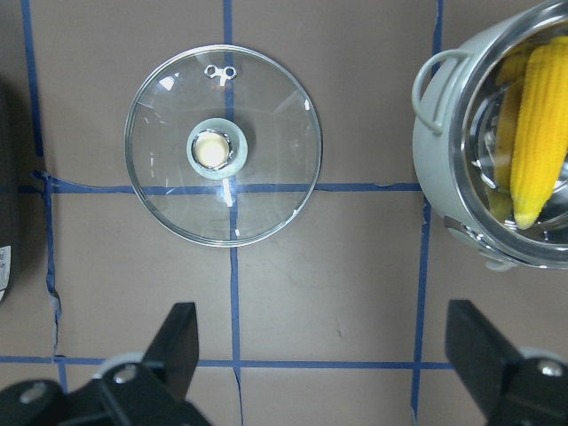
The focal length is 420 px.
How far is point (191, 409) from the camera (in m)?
0.080
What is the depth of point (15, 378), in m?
0.564
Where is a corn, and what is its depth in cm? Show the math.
Pixel: (541, 137)
Opposite edges: (530, 225), (554, 38)
Span in pixels = sqrt((554 - 530)^2 + (225 - 38)^2) = 189 px
Real span ≈ 18.1 cm
Distance from the camera = focal length * real span / span in pixels = 420 * 18.1 / 189 = 40.2 cm
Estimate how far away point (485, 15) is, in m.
0.461
